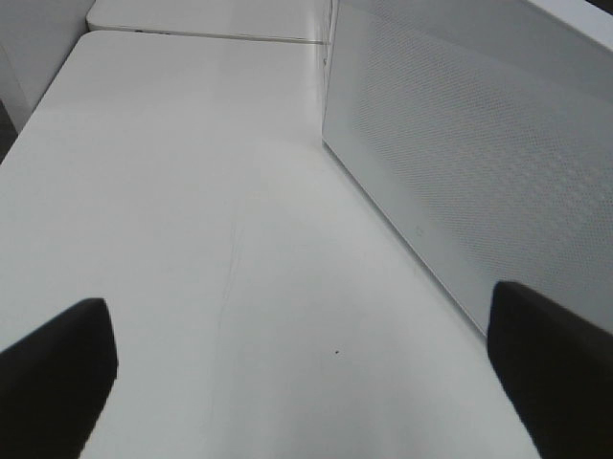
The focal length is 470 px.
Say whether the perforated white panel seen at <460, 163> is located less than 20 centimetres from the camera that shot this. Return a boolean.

false

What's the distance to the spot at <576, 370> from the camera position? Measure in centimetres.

8.9 centimetres

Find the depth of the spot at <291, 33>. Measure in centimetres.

78.0 centimetres

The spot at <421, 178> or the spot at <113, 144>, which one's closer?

the spot at <421, 178>

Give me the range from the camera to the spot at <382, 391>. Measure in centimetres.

36.5 centimetres

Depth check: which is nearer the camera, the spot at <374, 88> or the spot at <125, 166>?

the spot at <374, 88>

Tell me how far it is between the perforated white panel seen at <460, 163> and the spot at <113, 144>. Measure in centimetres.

40.3 centimetres

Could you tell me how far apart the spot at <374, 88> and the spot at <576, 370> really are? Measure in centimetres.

38.6 centimetres

